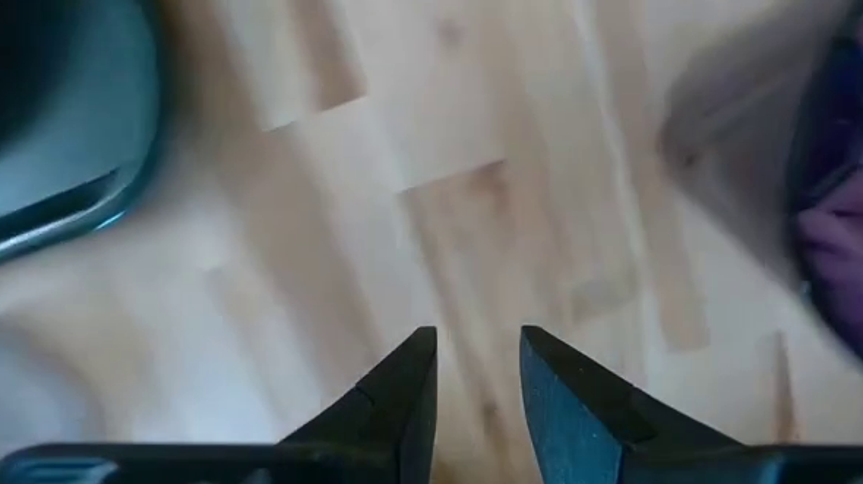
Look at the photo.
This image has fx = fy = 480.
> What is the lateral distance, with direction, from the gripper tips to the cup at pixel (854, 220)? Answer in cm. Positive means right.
13.8
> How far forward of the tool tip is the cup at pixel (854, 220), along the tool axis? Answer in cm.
6.7
